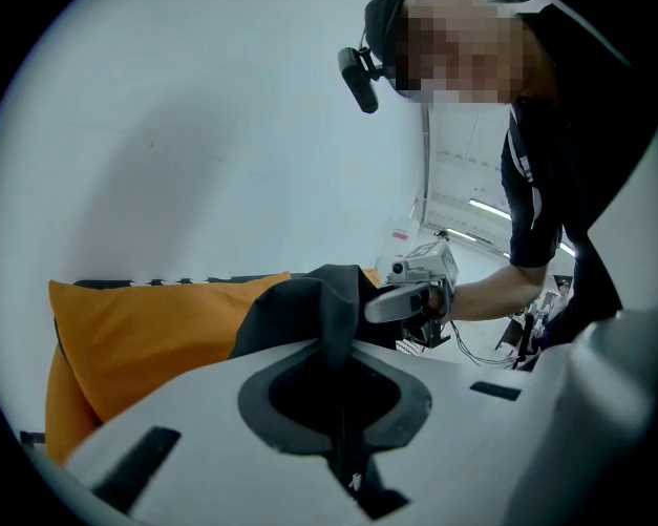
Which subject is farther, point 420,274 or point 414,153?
point 414,153

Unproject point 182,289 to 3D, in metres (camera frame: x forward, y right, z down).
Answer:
(0.230, -0.272, 0.049)

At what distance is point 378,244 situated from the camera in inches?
61.74

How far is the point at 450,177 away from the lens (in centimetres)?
245.2

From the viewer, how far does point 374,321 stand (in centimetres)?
15.5

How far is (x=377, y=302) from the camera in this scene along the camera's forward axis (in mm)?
156

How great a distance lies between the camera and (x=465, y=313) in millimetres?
202

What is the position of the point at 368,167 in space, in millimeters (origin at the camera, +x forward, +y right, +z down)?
(834, 234, -563)

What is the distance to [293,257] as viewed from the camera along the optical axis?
62.2 cm

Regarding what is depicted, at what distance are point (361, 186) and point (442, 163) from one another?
2359 mm

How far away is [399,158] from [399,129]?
258mm

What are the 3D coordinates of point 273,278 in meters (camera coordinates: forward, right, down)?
(0.407, -0.148, 0.042)

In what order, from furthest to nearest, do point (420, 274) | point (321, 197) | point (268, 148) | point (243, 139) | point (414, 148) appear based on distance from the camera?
point (414, 148), point (321, 197), point (268, 148), point (243, 139), point (420, 274)

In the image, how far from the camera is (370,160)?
817 millimetres

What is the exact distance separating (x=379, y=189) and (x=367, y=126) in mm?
487

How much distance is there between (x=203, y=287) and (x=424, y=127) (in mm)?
2683

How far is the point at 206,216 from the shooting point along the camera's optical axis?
30.9cm

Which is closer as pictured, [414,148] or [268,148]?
[268,148]

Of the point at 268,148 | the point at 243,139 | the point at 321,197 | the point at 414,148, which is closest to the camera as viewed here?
the point at 243,139

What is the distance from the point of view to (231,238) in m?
0.384

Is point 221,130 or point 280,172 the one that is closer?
point 221,130

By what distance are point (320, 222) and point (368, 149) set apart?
0.525 metres

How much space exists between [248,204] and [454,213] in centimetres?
518.7
